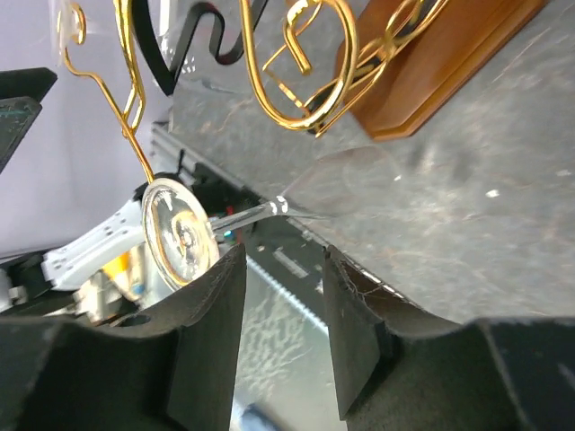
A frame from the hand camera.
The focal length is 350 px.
**How far away from the viewer does pixel <542, 416> sit?**
2.9 cm

**Which is nearest the camera out of pixel <170, 395> and pixel <459, 313>?**
pixel <170, 395>

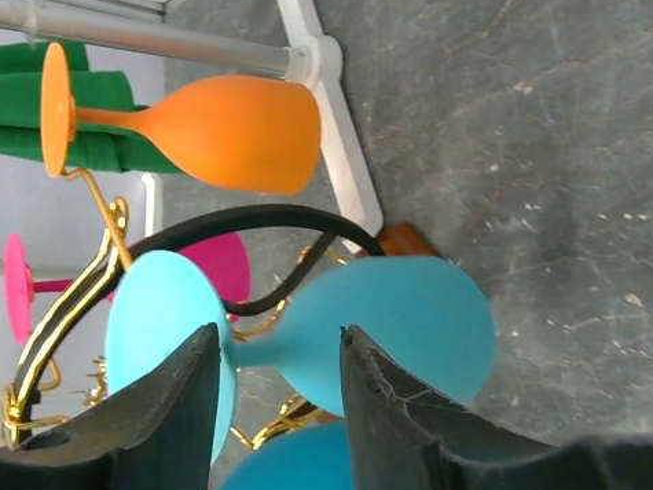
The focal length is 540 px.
**How far away from the viewer does pixel <505, 329> sit?**
37.0 cm

**Which is nearest the camera out of pixel <406, 238> and pixel <68, 322>?**
pixel <68, 322>

